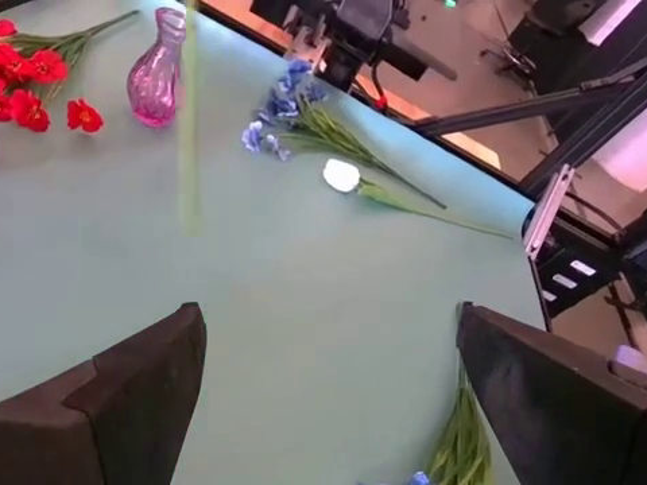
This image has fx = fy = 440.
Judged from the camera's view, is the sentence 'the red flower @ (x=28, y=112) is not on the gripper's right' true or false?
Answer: True.
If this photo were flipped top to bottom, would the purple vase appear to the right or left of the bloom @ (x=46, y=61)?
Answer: Right.
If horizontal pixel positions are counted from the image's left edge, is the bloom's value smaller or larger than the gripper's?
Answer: Smaller.
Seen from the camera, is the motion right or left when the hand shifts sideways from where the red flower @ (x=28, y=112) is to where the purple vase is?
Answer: Right.
